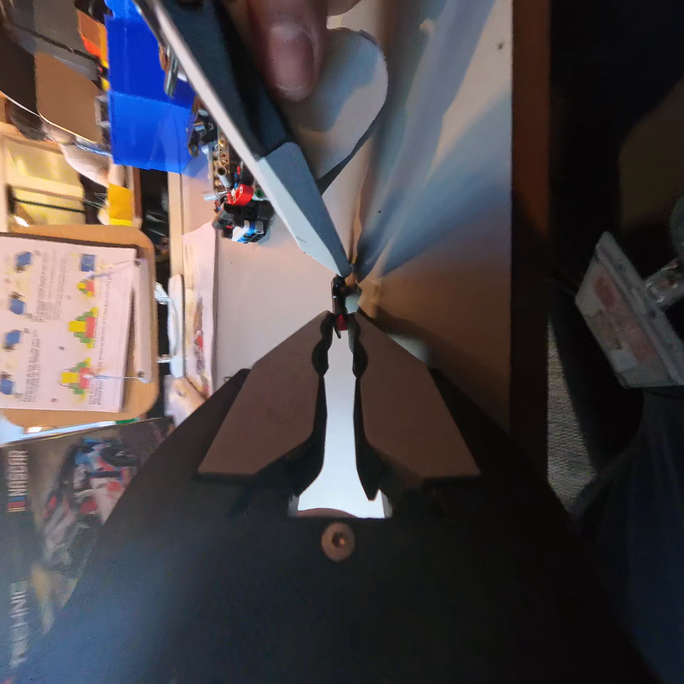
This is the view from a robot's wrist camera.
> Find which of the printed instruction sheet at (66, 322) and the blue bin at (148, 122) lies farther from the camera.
the printed instruction sheet
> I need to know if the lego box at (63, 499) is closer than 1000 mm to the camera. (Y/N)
Y
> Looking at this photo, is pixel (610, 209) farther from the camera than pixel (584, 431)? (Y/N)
N
